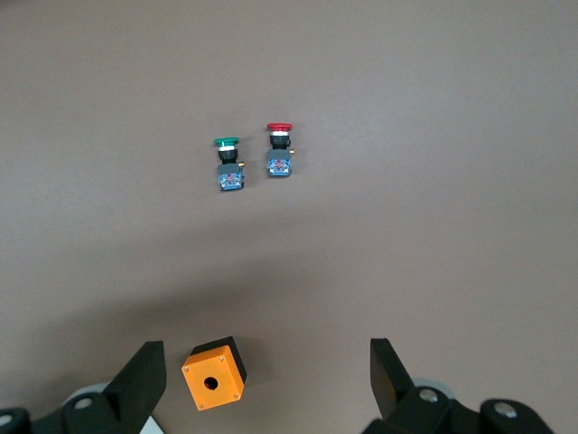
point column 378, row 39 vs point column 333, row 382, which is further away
Point column 333, row 382
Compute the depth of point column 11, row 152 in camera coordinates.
Approx. 0.562 meters
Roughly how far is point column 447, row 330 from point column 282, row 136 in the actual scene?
Approx. 0.411 meters
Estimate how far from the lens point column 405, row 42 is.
Approx. 0.513 meters
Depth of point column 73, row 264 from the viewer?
Approx. 0.585 meters
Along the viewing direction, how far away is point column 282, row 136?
Approx. 0.516 meters
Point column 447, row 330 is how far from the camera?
Approx. 0.572 meters
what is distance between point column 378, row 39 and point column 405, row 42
Approx. 0.040 meters
